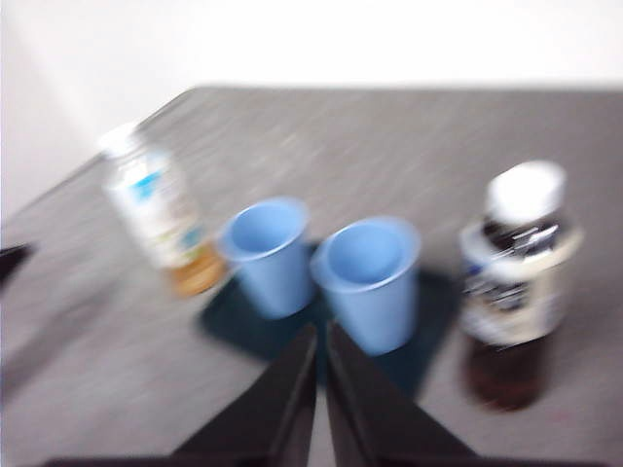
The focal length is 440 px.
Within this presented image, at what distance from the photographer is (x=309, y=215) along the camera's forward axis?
1.968 ft

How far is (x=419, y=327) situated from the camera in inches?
16.86

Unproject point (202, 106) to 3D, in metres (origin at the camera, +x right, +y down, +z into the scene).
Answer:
(-0.253, -0.273, 0.955)

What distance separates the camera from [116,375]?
0.473 metres

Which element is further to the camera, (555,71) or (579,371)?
(555,71)

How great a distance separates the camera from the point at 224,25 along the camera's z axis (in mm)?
900

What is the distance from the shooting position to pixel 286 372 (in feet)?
0.302

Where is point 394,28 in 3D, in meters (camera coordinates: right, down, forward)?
(0.128, -0.345, 0.747)

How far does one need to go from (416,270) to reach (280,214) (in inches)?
6.36

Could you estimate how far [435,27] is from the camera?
71.6 cm

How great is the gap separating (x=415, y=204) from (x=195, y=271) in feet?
0.941

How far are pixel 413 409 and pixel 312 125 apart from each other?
0.733 meters

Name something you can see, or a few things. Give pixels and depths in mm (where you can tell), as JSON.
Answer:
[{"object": "cups", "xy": [266, 248]}, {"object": "tea bottle", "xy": [513, 282], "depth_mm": 260}]

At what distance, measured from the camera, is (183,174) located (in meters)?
0.758

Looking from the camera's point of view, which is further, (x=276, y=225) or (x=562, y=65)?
(x=562, y=65)

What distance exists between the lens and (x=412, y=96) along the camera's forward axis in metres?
0.773

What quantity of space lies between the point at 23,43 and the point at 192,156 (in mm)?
653

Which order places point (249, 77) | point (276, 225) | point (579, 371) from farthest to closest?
point (249, 77), point (276, 225), point (579, 371)
